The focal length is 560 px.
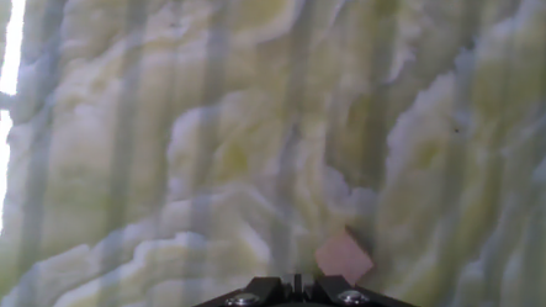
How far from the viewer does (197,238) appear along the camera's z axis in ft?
0.891

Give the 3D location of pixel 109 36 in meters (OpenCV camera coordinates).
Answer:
(-0.078, -0.056, 0.271)

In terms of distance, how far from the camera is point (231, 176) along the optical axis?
10.59 inches

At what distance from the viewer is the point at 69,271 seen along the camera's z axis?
278 millimetres

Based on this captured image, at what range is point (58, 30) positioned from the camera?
27.3 centimetres

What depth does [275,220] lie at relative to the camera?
268 mm

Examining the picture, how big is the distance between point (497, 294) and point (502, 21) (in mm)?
129

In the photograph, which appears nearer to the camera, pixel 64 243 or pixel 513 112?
pixel 513 112

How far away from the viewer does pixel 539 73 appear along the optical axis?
254 millimetres

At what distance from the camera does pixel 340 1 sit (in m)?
0.261

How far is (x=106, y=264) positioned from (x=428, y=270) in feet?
0.504

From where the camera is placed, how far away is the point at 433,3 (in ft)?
0.844

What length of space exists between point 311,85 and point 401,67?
44mm

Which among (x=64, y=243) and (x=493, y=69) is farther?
(x=64, y=243)

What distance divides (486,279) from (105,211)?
18.4cm

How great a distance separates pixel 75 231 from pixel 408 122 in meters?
0.168

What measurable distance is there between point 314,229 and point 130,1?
0.461 feet

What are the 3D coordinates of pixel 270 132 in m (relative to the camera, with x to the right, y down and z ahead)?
(-0.001, -0.010, 0.266)

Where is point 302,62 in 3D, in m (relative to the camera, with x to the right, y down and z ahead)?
(0.014, -0.044, 0.264)

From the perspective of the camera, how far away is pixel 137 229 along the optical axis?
10.79 inches
